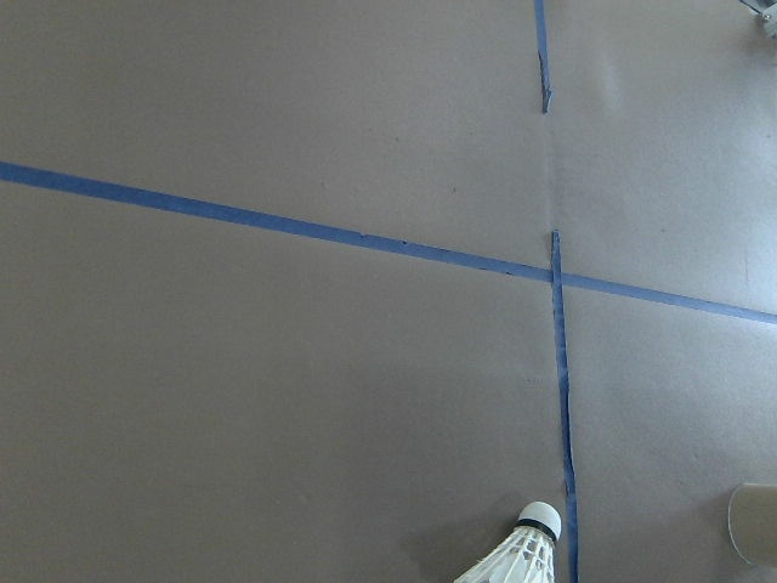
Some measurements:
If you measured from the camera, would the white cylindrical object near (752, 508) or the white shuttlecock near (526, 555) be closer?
white shuttlecock
